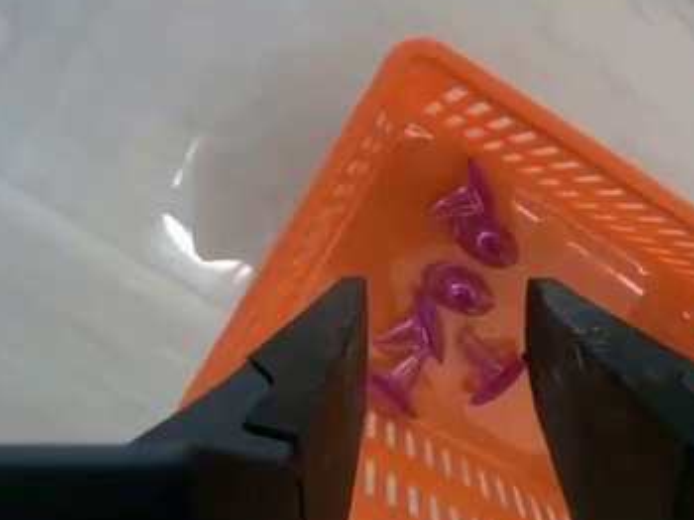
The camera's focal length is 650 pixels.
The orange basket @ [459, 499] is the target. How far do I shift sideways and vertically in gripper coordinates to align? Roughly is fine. Right: 1 centimeter, down: 9 centimeters
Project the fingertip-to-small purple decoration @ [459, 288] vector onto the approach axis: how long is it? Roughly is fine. 9 centimeters
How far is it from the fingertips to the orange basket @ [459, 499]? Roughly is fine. 11 centimeters
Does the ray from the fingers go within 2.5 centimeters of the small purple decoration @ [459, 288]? No
